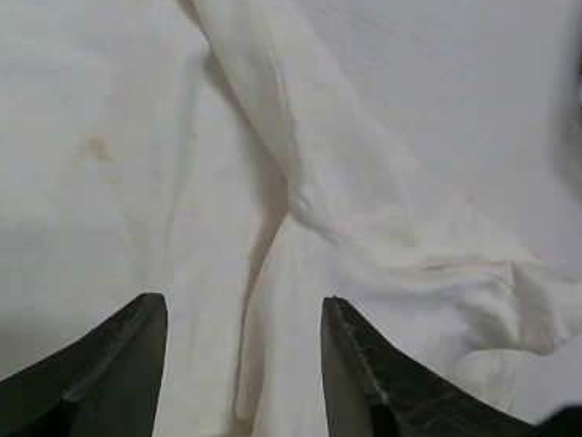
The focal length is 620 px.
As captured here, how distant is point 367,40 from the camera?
1.036ft

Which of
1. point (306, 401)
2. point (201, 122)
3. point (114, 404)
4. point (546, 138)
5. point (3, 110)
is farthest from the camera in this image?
point (546, 138)

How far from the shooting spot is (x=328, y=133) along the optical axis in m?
0.302

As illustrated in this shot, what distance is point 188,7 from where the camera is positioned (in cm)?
23.5

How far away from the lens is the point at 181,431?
0.258m

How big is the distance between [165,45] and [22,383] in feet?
0.549

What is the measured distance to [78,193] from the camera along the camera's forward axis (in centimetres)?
21.2

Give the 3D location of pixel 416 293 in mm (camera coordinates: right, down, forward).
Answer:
(76, 46, 379)

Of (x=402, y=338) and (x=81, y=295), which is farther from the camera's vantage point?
(x=402, y=338)

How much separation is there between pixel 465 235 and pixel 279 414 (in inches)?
7.31

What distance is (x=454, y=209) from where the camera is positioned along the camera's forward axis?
40.0 centimetres

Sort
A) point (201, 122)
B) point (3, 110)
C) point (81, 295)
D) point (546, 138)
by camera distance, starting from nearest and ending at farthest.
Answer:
point (3, 110) → point (81, 295) → point (201, 122) → point (546, 138)

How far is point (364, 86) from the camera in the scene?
1.048ft

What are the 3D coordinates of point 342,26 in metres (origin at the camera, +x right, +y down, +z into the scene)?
(0.024, -0.092, 0.301)

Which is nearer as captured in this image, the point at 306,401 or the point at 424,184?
the point at 306,401

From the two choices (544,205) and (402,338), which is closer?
(402,338)

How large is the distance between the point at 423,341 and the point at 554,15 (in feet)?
0.873

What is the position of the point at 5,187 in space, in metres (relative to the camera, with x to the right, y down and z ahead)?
(-0.091, -0.010, 0.193)

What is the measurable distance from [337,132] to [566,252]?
0.339m

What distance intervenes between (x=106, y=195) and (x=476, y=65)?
0.884 feet

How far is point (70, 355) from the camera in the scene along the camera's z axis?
101 millimetres

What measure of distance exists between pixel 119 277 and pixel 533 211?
1.200 ft

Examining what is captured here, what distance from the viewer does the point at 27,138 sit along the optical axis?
19.7 cm
